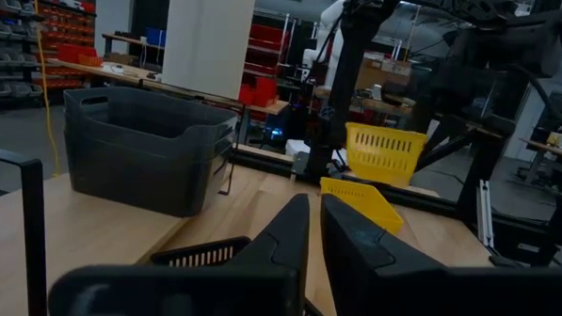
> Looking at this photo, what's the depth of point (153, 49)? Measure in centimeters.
The camera is 363.0 centimeters from point (153, 49).
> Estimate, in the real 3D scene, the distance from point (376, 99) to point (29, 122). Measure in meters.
Around 3.375 meters, point to point.
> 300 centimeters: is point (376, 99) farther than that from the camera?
no
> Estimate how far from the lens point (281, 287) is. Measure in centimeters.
It's roughly 3.4 centimeters from the lens.
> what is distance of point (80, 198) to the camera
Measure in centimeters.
It's 40.0 centimeters away.
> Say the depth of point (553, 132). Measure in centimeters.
Approximately 345.5 centimeters.
